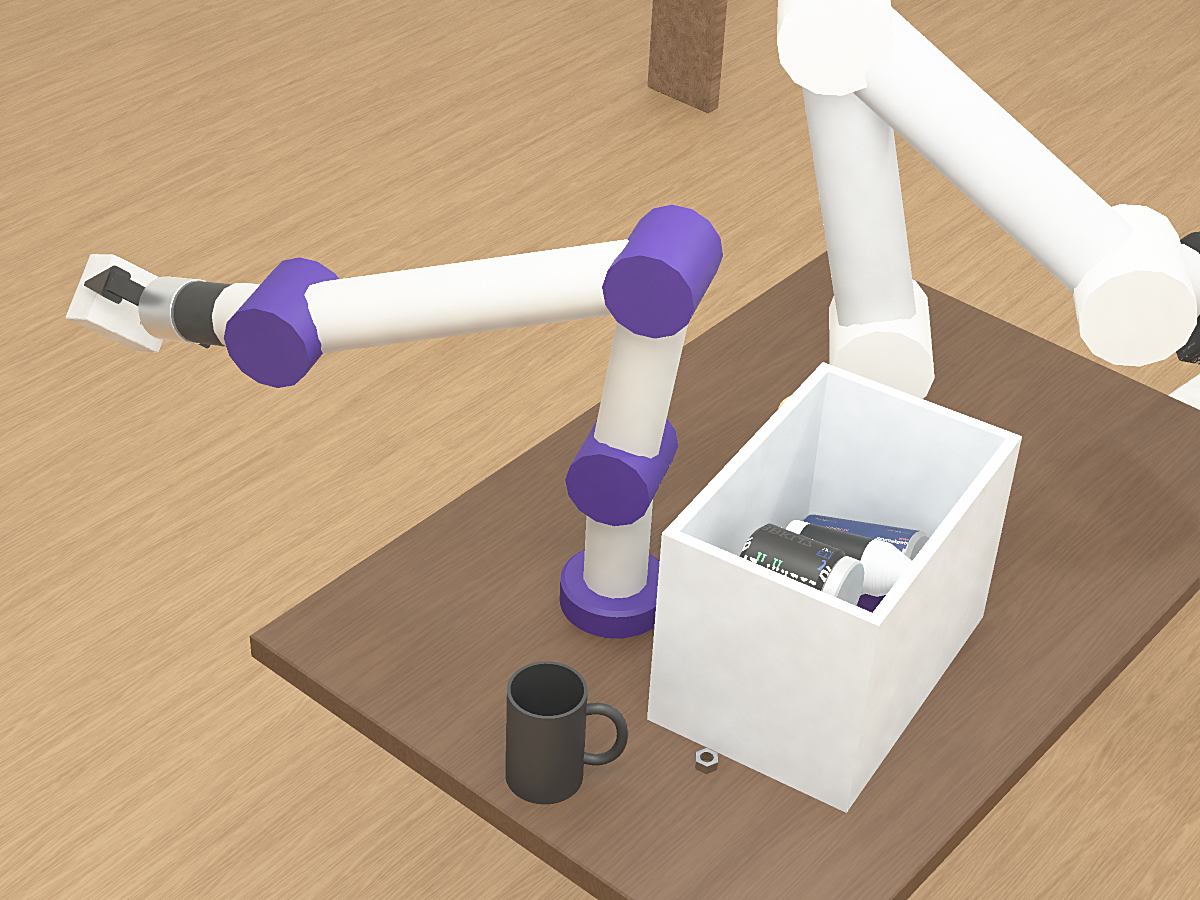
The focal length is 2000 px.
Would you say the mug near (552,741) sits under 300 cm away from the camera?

Yes.

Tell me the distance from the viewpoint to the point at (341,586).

About 193 cm.

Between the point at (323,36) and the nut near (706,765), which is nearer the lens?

The nut near (706,765).

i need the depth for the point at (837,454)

About 191 cm.

